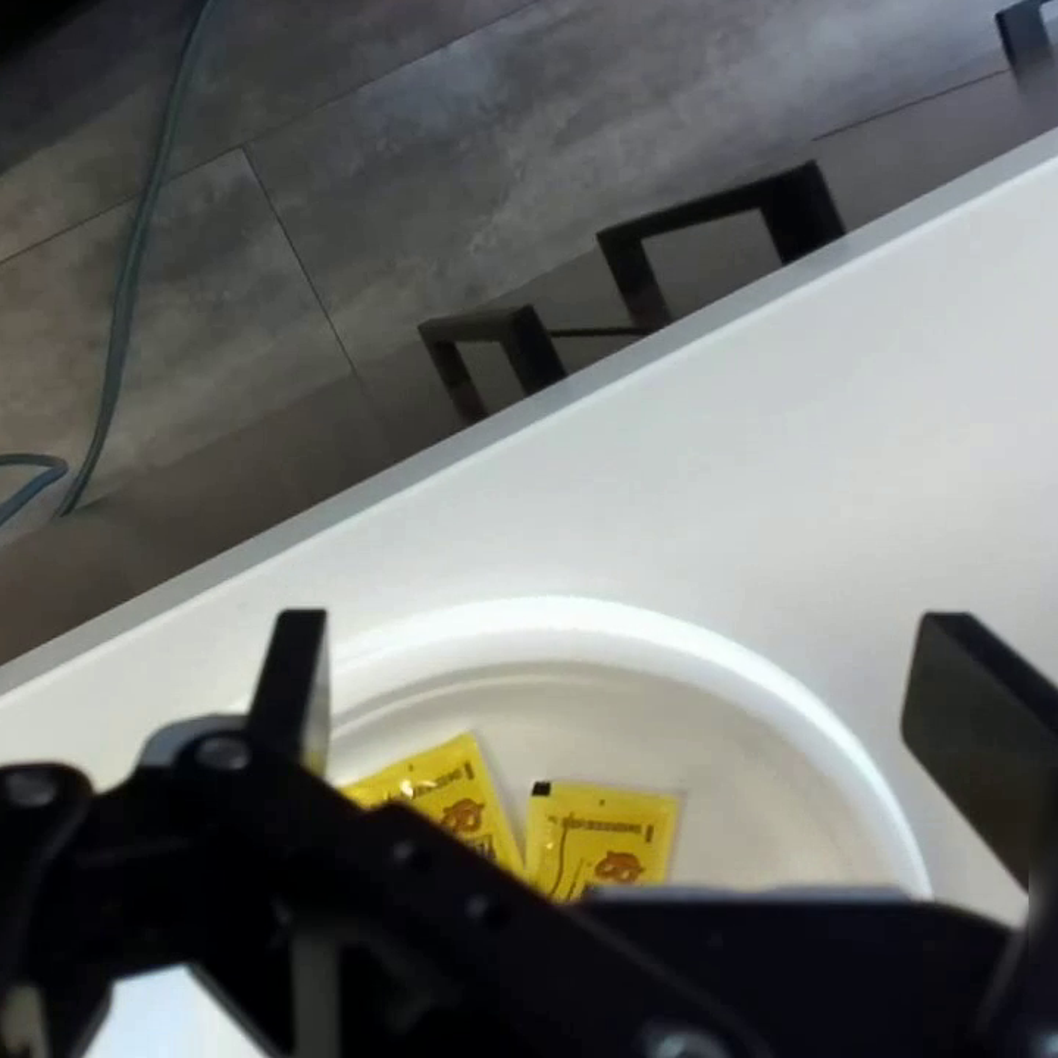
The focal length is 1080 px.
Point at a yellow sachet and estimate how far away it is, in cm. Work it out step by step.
Location: (598, 825)
Edges: (529, 839), (670, 849)
Apparent size = √((670 - 529)² + (849 - 839)²) = 141 px
Real size ≈ 3.7 cm
Depth = focal length × real size / apparent size = 1080 × 3.7 / 141 = 28.3 cm
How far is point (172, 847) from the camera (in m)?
0.111
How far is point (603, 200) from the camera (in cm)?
111.4
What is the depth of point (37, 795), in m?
0.105
